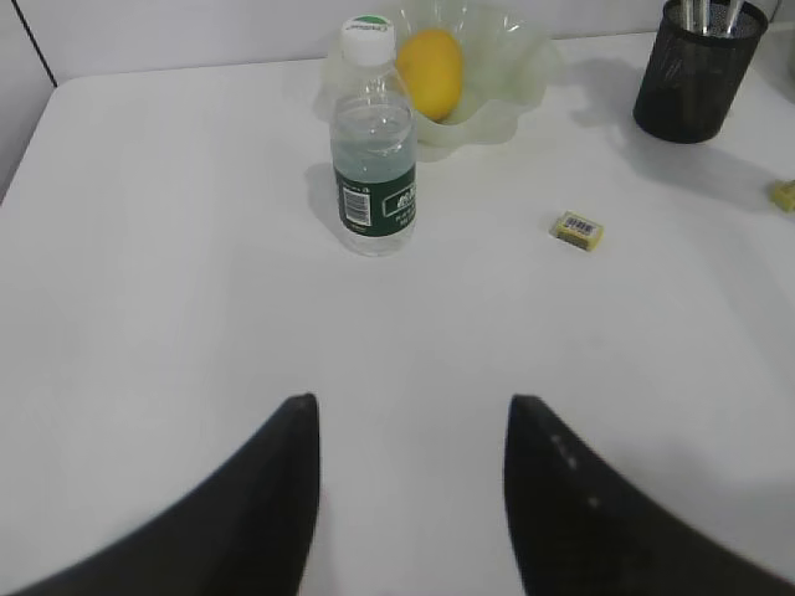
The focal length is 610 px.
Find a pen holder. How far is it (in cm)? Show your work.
Pixel: (693, 71)
Opposite edges: (651, 55), (740, 81)
Span in the image = √((740 - 651)² + (81 - 55)²) = 93 px
True span ≈ 7.4 cm
Distance = focal length × true span / span in the image = 610 × 7.4 / 93 = 48.5 cm
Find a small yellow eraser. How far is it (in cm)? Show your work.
Pixel: (573, 229)
Opposite edges: (557, 221), (599, 240)
Span in the image = √((599 - 557)² + (240 - 221)²) = 46 px
True span ≈ 3.5 cm
Distance = focal length × true span / span in the image = 610 × 3.5 / 46 = 46.4 cm
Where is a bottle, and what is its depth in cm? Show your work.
Pixel: (374, 127)
Opposite edges: (331, 135), (415, 135)
Span in the image = 415 - 331 = 84 px
True span ≈ 5.6 cm
Distance = focal length × true span / span in the image = 610 × 5.6 / 84 = 40.7 cm
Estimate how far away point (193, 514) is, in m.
0.077
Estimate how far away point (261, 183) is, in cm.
53.2
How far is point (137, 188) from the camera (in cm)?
53.3
